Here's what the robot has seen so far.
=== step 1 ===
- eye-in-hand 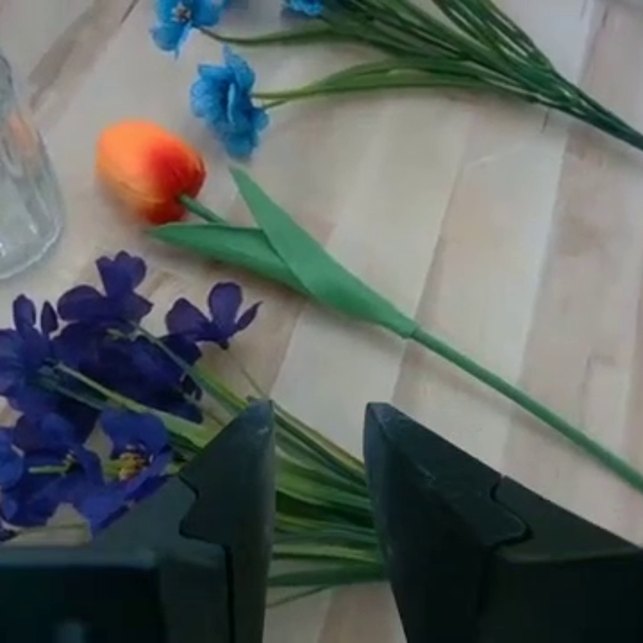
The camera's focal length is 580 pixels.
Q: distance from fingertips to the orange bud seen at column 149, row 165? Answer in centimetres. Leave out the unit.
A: 14.5
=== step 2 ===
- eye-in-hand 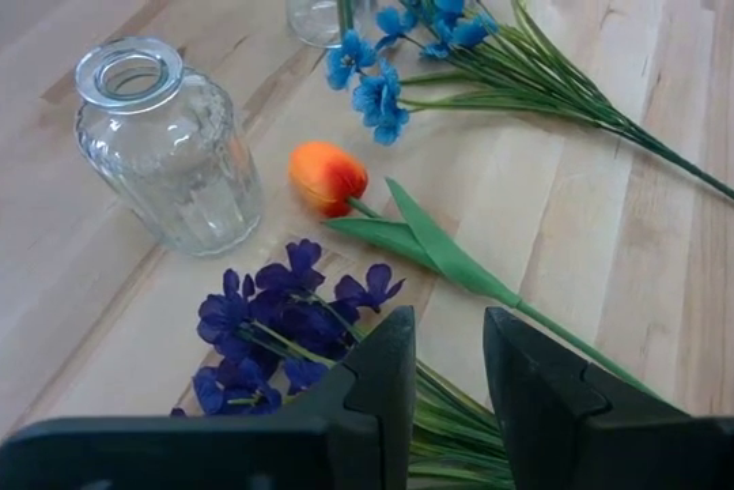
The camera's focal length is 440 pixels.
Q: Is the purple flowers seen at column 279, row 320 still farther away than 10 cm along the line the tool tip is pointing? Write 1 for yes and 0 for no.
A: 0
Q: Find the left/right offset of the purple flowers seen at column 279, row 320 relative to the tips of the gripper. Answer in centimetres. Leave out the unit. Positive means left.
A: +6.9
